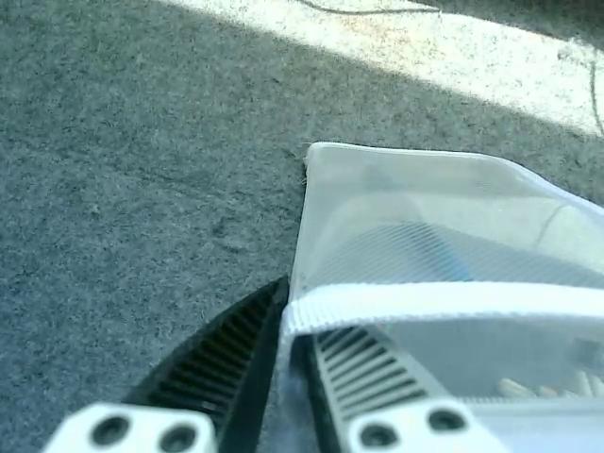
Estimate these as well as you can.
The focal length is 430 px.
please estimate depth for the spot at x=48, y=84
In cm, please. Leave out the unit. 30.5
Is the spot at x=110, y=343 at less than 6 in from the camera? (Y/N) N
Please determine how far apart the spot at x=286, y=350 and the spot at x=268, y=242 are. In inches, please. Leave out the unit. 7.1
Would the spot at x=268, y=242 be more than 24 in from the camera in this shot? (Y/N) N
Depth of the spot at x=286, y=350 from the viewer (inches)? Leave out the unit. 4.3
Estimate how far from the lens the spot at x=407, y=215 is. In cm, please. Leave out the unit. 27.8
